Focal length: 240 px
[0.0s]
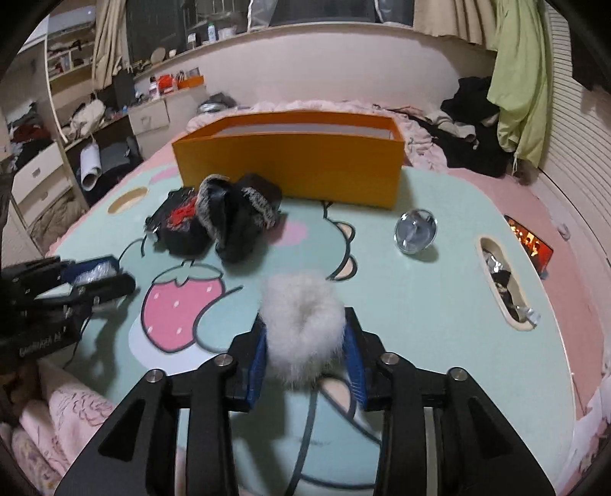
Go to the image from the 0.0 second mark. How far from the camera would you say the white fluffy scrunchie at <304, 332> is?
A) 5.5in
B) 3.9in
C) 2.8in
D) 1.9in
B) 3.9in

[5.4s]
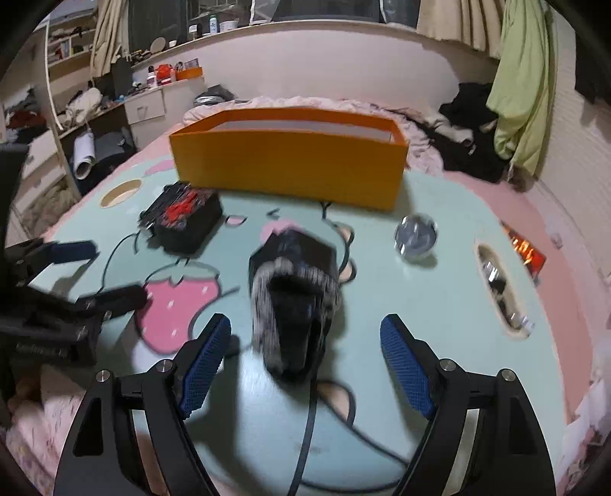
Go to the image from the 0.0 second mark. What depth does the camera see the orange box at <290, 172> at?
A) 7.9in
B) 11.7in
A) 7.9in

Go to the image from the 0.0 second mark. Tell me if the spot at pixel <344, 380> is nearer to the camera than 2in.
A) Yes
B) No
B) No

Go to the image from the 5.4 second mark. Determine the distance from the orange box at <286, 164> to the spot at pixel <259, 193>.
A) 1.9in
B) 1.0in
A) 1.9in

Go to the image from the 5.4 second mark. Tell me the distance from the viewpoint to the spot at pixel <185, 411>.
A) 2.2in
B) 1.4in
A) 2.2in

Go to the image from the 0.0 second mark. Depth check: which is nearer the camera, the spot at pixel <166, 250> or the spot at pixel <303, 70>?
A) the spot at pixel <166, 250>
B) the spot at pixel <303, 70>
A) the spot at pixel <166, 250>

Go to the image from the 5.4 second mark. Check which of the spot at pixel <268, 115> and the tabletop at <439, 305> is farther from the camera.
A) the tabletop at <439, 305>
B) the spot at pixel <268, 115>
B) the spot at pixel <268, 115>

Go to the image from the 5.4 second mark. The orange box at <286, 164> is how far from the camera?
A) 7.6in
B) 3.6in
A) 7.6in

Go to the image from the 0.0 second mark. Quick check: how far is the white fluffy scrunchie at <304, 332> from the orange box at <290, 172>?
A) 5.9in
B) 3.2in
A) 5.9in

